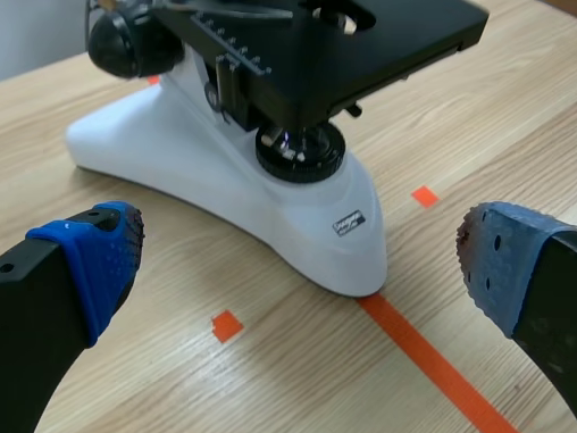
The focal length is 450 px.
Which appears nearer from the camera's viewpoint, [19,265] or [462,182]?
[19,265]

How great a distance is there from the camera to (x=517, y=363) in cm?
31.5

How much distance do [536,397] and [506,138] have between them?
0.268 m

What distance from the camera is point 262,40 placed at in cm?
21.8

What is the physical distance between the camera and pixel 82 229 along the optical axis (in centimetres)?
9.2

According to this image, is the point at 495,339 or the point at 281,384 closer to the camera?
the point at 281,384

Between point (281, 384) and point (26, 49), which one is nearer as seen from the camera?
point (281, 384)

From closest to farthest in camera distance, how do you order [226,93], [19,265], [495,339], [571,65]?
[19,265]
[226,93]
[495,339]
[571,65]

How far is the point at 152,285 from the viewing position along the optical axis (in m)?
0.334

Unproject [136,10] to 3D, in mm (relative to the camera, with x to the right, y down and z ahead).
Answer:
(-96, -130, 279)

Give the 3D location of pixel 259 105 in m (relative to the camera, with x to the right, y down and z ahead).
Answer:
(-0.014, -0.053, 0.213)

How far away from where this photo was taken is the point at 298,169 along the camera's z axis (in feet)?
1.006

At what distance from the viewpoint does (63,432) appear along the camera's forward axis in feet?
0.871

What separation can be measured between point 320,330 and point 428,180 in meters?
0.187

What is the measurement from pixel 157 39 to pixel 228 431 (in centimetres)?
25.5

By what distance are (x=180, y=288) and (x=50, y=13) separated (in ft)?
4.233

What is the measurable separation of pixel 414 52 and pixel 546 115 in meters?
0.355

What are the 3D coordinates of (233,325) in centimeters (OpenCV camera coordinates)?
(-4.0, 7.9, 31.9)

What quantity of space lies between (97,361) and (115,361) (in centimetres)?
1.2

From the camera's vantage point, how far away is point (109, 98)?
0.470 m

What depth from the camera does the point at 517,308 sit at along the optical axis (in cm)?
9.9

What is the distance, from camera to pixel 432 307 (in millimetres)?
339

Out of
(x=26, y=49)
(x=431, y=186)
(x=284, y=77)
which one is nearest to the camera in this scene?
(x=284, y=77)
